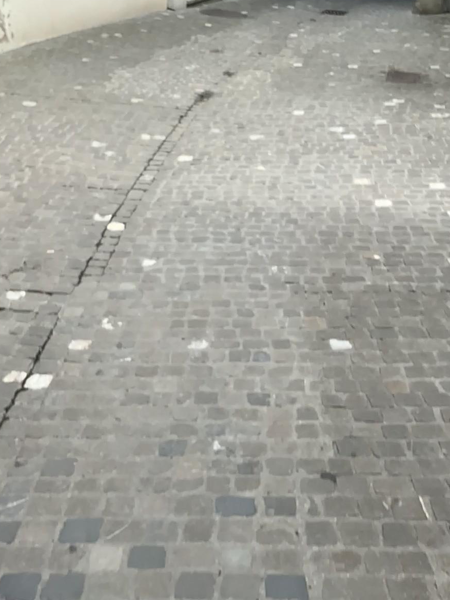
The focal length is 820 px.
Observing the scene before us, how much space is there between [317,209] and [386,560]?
3.00m

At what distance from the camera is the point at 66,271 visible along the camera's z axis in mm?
4046

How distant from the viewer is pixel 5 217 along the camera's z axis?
15.5 ft

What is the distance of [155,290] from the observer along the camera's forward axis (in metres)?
3.86

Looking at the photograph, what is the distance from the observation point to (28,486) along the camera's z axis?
2.44 m

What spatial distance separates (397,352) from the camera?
3.28m

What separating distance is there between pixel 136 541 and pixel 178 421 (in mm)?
636

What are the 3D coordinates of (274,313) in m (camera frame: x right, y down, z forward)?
(0.22, 0.06, 3.63)

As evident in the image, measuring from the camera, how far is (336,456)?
2.60m

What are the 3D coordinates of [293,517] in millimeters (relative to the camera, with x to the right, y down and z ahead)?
(193, 609, 2308)

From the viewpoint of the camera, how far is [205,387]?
119 inches

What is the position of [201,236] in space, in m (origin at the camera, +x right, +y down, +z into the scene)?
(-0.13, -0.34, 4.49)

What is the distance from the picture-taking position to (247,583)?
2059 millimetres

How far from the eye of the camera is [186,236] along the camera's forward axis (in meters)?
4.49
